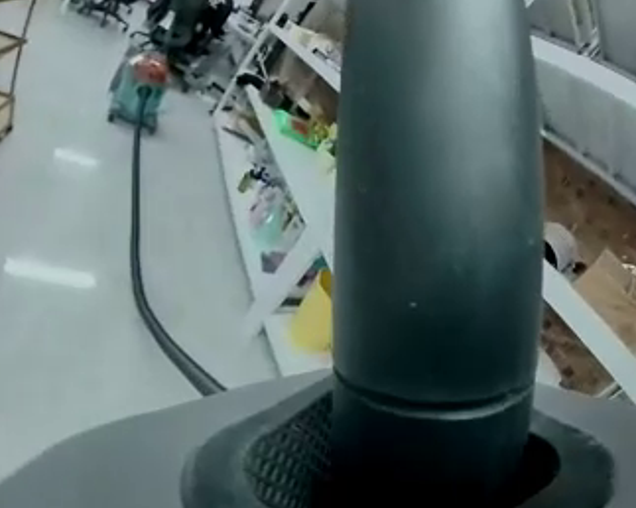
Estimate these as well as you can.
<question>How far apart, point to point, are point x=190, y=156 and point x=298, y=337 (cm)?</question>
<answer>158.4 cm</answer>
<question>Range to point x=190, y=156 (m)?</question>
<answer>2.080 m</answer>
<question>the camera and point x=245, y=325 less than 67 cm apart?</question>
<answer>no</answer>
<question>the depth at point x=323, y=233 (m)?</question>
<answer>1.041 m</answer>
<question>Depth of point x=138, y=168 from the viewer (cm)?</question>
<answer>164.1 cm</answer>
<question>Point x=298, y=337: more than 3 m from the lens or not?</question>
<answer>no</answer>
